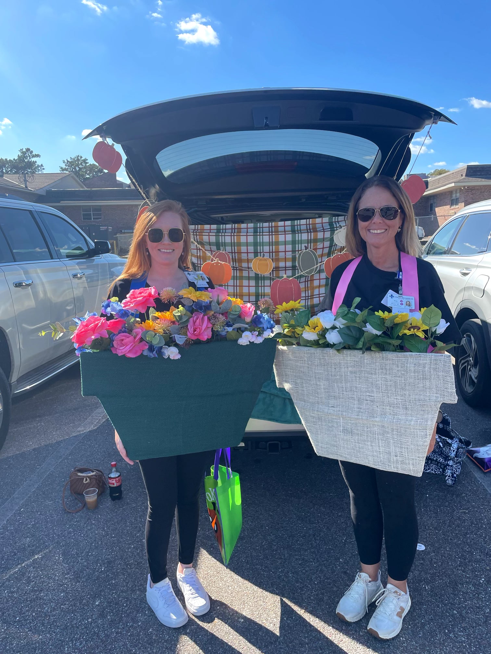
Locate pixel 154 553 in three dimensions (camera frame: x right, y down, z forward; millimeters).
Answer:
(-391, 973, 1900)

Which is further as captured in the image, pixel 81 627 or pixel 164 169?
pixel 164 169

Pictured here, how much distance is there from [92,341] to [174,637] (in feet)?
4.28

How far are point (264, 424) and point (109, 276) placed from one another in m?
4.01

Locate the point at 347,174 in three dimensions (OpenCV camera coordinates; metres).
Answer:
(0.69, -1.03, 2.97)

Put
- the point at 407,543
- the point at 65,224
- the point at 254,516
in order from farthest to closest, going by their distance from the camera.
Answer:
the point at 65,224
the point at 254,516
the point at 407,543

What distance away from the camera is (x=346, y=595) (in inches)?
75.3

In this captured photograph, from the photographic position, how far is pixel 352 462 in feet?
5.52

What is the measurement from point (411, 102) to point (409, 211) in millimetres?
633

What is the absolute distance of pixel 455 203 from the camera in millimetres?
26125

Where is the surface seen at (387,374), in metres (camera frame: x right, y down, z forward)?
(0.46, 0.16, 1.44)

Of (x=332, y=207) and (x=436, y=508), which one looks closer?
(x=436, y=508)

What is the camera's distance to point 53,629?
1.89 metres

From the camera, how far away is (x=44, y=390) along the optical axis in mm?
5121

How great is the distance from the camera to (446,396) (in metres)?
1.37

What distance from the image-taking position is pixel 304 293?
12.3 ft

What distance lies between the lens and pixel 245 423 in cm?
172

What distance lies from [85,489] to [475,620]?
2233 mm

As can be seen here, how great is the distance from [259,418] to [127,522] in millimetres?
1067

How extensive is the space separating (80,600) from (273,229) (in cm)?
287

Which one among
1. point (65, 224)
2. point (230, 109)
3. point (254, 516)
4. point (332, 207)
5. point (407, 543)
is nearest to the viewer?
point (407, 543)

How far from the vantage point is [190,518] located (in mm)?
1974
